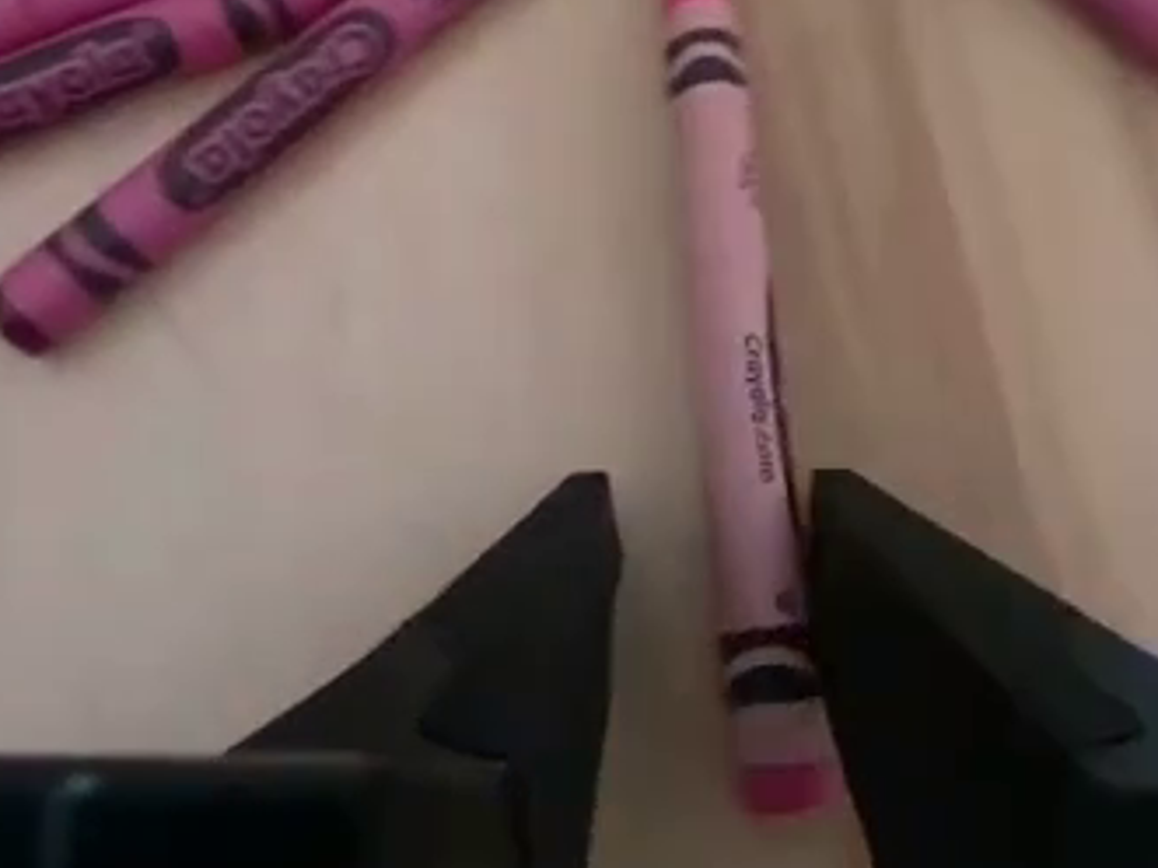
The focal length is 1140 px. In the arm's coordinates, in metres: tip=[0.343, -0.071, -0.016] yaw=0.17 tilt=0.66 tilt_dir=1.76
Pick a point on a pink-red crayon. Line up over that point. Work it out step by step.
Pink-red crayon: pixel (732, 351)
Where the gripper would land: (723, 514)
Gap right in the picture ≈ 0.000 m
Gap up in the picture ≈ 0.012 m
Picture right, in the arm's axes = (cos(yaw), sin(yaw)) = (cos(0.17), sin(0.17)) = (0.986, 0.169)
Picture up, in the arm's axes = (-sin(yaw), cos(yaw)) = (-0.169, 0.986)
Move = gap right * picture right + gap up * picture up = 0.000 * (0.986, 0.169) + 0.012 * (-0.169, 0.986) = (-0.002, 0.012) m
Goal = tip + move = (0.343, -0.071) + (-0.002, 0.012) = (0.341, -0.059) m
Distance to move = sqrt((-0.002)^2 + 0.012^2) = 0.012 m
Lined up to begin with (within 0.02 m)? 0.012 < 0.02, so yes
